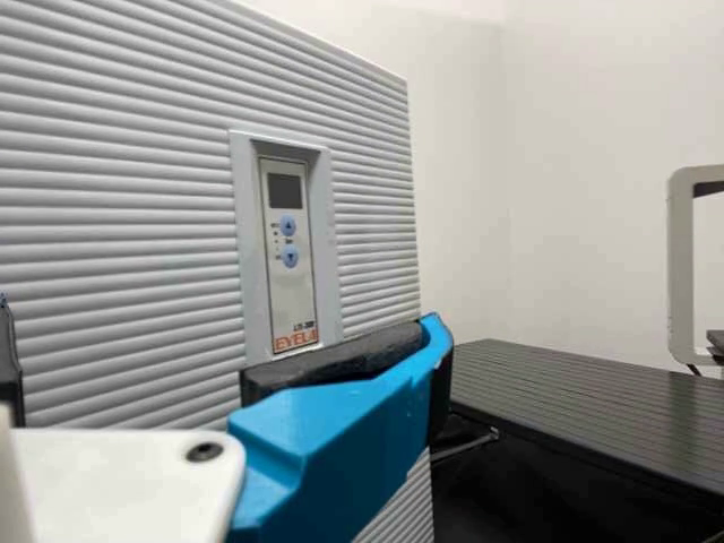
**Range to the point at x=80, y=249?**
211 mm or so.

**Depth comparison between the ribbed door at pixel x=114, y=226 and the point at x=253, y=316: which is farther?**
the point at x=253, y=316

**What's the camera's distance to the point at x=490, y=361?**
Close to 599 mm.

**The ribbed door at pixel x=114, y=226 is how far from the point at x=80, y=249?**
roughly 17 mm

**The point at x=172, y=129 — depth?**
The depth is 243 mm.

